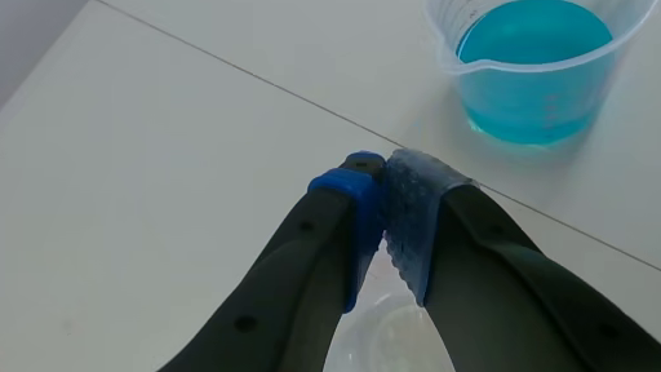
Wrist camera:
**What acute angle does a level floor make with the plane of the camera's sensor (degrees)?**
29

